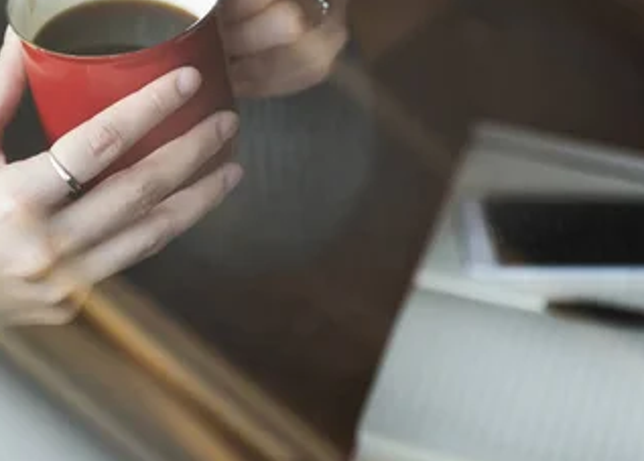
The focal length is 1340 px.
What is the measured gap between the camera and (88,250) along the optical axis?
493mm

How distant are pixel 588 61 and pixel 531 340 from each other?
0.27 m

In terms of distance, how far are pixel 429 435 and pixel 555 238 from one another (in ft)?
0.44

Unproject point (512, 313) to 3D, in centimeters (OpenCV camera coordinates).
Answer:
(10, 4, 68)

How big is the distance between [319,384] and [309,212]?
0.09m

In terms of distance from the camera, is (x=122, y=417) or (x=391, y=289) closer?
(x=122, y=417)

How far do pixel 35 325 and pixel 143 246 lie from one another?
50mm

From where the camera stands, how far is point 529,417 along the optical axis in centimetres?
65

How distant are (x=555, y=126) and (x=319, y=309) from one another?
0.74 feet

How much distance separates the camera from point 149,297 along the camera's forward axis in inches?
22.7

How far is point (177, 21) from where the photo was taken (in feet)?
1.55

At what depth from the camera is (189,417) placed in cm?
59

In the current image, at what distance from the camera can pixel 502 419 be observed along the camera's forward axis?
0.64m

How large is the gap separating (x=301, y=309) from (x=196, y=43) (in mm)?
265

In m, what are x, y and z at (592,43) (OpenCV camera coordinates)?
(0.18, -0.12, 0.89)

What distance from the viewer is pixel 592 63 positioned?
87 centimetres

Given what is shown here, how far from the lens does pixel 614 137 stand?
0.82 meters

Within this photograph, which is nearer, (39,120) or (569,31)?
(39,120)

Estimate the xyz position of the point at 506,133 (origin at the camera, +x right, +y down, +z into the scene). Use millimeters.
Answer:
(106, -56, 768)

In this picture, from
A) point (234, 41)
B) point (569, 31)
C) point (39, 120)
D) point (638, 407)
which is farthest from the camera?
point (569, 31)

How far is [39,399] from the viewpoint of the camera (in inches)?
20.0

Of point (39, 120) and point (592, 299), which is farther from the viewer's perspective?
point (592, 299)

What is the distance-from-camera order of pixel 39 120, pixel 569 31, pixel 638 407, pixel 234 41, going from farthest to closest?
1. pixel 569 31
2. pixel 638 407
3. pixel 234 41
4. pixel 39 120
